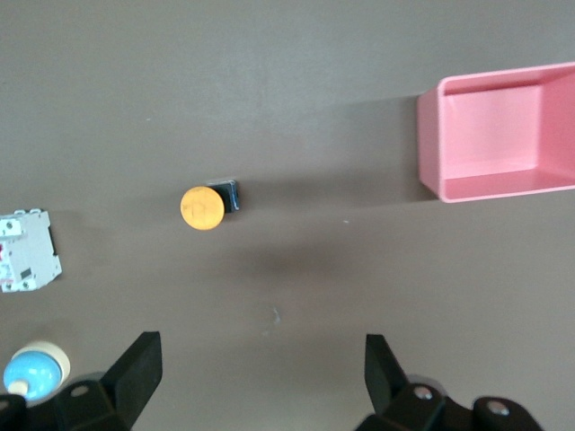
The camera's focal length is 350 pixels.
In the wrist camera view, aligning the jaws with the yellow cap takes a move of 2.5 inches to the left and 2.1 inches up.
Straight-line range from the fingertips to the pink box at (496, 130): 13.5 inches.
Moving straight along its axis, the tool tip reaches the level of the yellow cap after 5.8 inches.
